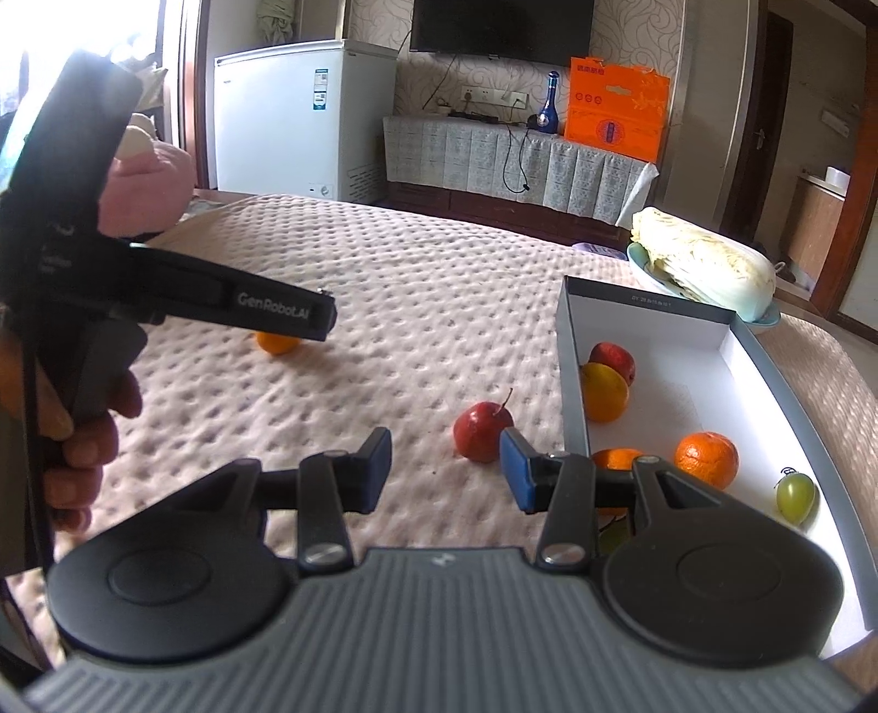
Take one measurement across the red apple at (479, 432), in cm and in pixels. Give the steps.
Real span ≈ 3.3 cm
Endpoints: (468, 459), (493, 402)
Span in the image = √((493 - 468)² + (459 - 402)²) = 62 px
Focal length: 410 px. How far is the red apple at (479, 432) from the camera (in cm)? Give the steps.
Distance from the camera = focal length × real span / span in the image = 410 × 3.3 / 62 = 21.8 cm
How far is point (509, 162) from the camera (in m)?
1.626
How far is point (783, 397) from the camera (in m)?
0.220
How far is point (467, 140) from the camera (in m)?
1.650
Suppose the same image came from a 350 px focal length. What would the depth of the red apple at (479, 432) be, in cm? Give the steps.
Distance from the camera = focal length × real span / span in the image = 350 × 3.3 / 62 = 18.6 cm
